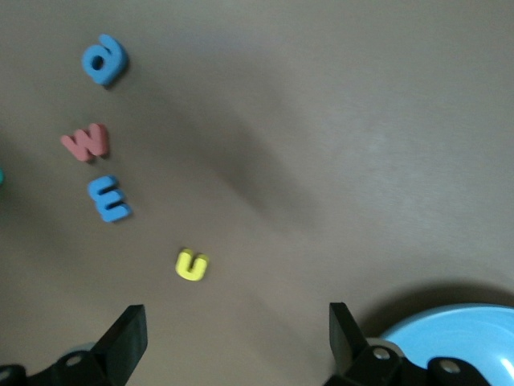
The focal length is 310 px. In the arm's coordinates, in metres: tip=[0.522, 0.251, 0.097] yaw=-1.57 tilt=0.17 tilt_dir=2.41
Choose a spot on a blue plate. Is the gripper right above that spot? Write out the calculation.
Blue plate: pixel (470, 333)
Spot straight below the gripper: (258, 236)
Gap right in the picture ≈ 0.178 m
Gap up in the picture ≈ -0.080 m
Picture right, in the arm's axes = (cos(yaw), sin(yaw)) = (cos(-1.57), sin(-1.57)) = (0.001, -1.000)
Picture up, in the arm's axes = (-sin(yaw), cos(yaw)) = (1.000, 0.001)
Move = gap right · picture right + gap up · picture up = 0.178 · (0.001, -1.000) + (-0.080) · (1.000, 0.001) = (-0.080, -0.178) m
New position = tip + move = (0.522, 0.251) + (-0.080, -0.178) = (0.442, 0.073) m
Length of the move = √((-0.080)² + (-0.178)²) = 0.195 m
Lined up (within 0.02 m)? 0.195 ≥ 0.02, so no
